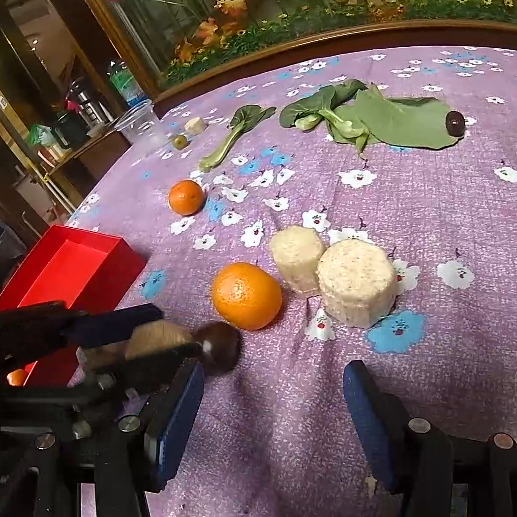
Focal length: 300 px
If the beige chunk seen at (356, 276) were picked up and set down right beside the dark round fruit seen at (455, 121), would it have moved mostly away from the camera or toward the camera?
away from the camera
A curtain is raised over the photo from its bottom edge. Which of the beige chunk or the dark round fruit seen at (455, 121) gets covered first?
the beige chunk
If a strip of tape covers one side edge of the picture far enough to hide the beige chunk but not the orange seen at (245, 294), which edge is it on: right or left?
right
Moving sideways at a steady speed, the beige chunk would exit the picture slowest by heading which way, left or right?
left
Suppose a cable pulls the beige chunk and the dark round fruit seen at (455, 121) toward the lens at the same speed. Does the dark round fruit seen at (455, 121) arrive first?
no
